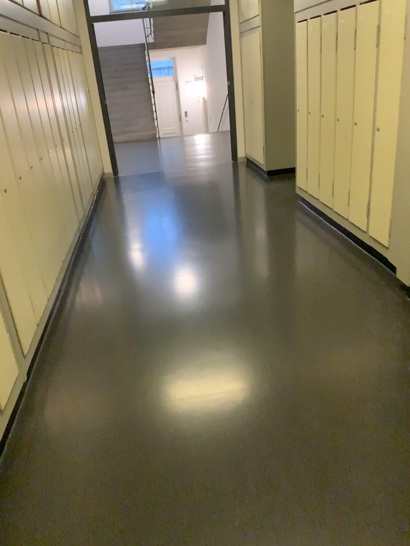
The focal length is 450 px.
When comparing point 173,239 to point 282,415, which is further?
point 173,239

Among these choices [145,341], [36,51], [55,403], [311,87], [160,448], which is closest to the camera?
[160,448]

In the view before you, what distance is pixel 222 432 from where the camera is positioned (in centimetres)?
199

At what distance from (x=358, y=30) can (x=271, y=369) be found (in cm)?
242

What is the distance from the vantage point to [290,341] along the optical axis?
260 cm

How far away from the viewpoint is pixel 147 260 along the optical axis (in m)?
3.88

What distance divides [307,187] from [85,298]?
2591 millimetres

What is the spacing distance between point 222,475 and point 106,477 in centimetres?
46

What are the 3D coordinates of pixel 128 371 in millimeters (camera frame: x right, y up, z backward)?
(-413, -567, -2473)

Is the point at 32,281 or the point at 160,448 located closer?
the point at 160,448

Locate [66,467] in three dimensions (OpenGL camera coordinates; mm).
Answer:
(-573, -833, -1892)

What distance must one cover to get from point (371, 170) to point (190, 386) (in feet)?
6.70

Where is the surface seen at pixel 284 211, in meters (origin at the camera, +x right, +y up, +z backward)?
(0.85, 0.60, -4.84)

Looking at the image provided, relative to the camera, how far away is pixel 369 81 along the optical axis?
3.10 m

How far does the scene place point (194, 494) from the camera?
1.71 m

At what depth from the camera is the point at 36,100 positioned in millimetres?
3242

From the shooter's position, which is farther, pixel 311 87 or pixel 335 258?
pixel 311 87

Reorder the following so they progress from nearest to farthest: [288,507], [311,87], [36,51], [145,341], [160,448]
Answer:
[288,507] → [160,448] → [145,341] → [36,51] → [311,87]

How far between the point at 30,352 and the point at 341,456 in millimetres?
1561

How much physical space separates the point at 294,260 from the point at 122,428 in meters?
2.05

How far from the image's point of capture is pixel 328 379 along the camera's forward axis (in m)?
2.25

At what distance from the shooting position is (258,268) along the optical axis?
3539 mm

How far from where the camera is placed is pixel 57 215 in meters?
3.43
